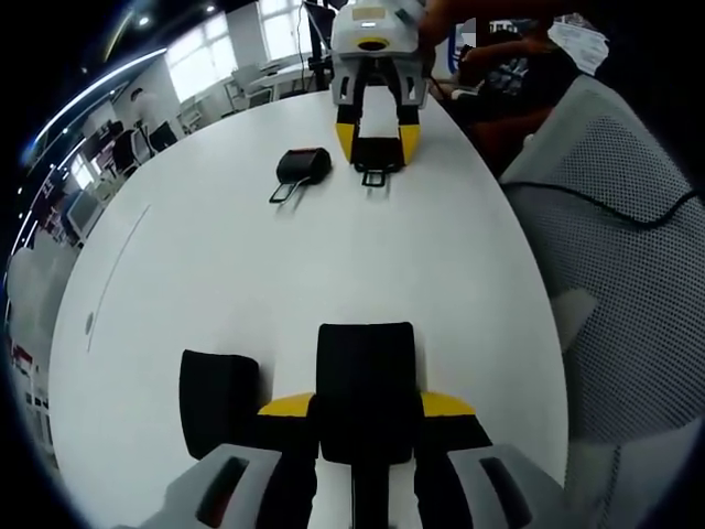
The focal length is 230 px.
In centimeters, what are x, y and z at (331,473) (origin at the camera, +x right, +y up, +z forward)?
(-1.9, -11.5, 10.1)

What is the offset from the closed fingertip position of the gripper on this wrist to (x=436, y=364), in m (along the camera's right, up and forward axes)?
(0.042, 0.006, 0.017)

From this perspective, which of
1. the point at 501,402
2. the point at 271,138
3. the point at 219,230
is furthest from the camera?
the point at 271,138

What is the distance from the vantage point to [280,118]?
379 millimetres

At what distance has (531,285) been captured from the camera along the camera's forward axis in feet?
0.504

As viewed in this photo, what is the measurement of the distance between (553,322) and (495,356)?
0.215 ft

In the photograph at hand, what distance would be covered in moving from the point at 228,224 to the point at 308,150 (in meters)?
0.116

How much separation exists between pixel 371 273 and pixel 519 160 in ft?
0.703

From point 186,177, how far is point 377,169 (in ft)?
1.111

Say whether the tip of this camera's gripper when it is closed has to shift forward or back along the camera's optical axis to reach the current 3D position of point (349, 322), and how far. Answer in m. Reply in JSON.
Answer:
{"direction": "forward", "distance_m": 0.035}

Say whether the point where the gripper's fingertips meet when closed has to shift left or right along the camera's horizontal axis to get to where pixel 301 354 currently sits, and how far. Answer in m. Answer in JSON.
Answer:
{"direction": "left", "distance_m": 0.043}

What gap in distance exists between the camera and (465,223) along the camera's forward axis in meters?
0.188

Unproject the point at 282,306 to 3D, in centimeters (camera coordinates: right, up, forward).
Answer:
(-5.7, -2.0, 15.9)

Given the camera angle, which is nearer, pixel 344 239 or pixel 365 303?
pixel 365 303

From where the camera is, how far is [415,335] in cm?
14.3

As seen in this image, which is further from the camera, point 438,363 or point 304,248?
point 304,248

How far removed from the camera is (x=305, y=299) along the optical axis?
161 millimetres

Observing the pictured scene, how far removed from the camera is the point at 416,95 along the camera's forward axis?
18.1 centimetres

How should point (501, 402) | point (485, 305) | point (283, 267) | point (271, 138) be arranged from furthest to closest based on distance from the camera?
1. point (271, 138)
2. point (283, 267)
3. point (485, 305)
4. point (501, 402)

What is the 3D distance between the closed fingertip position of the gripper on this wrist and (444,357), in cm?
5.2

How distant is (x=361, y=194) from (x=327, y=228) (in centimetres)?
5.2

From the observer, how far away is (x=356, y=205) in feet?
0.674

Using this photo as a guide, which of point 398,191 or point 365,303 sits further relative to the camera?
point 398,191

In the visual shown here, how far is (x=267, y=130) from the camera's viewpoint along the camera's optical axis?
34.5 centimetres

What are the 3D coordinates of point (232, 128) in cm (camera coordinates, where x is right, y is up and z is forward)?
(-31.4, 36.4, 41.1)

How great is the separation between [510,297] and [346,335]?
0.128 metres

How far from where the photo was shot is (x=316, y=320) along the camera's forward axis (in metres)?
0.152
